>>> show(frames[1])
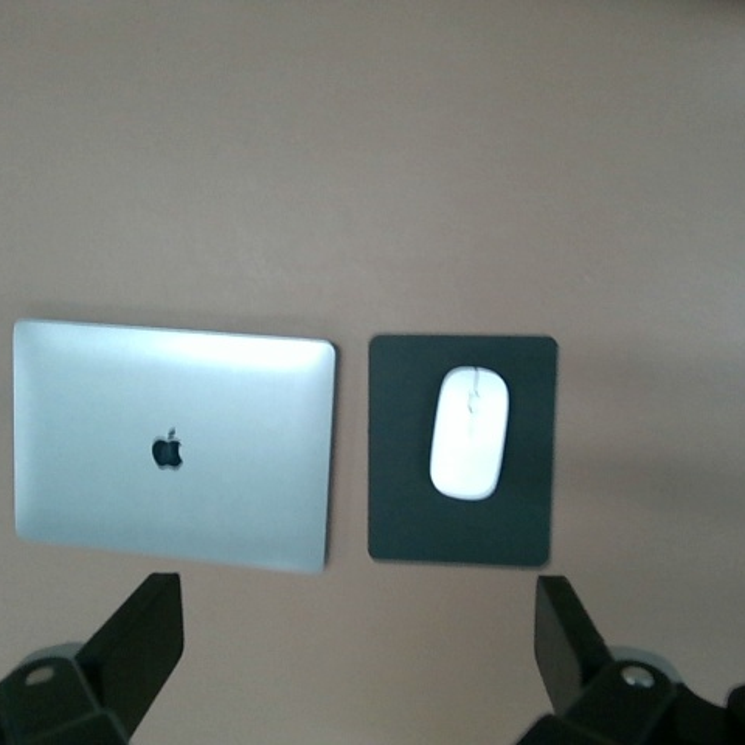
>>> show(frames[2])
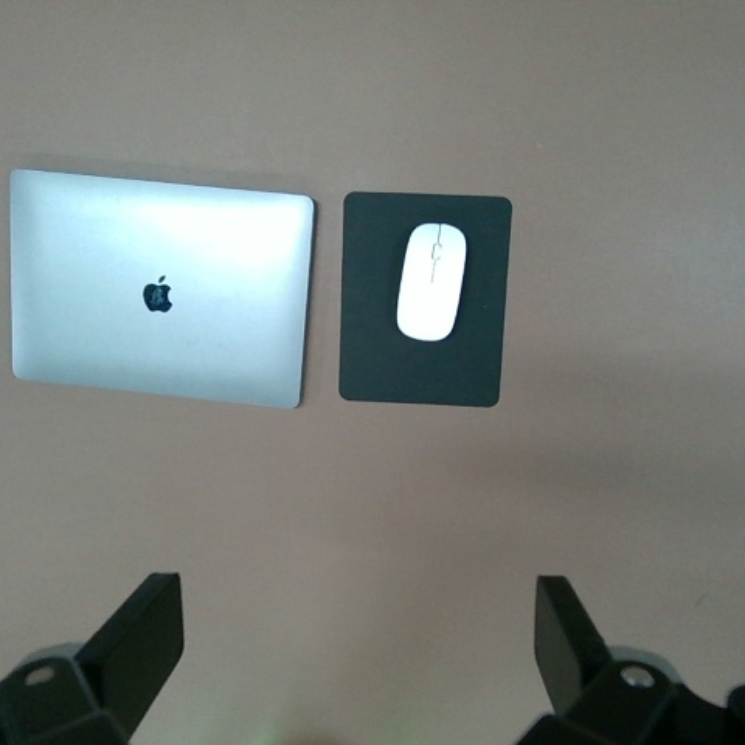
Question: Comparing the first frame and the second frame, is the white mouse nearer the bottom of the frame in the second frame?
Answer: no

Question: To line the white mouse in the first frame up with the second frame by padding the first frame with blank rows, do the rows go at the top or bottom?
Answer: bottom

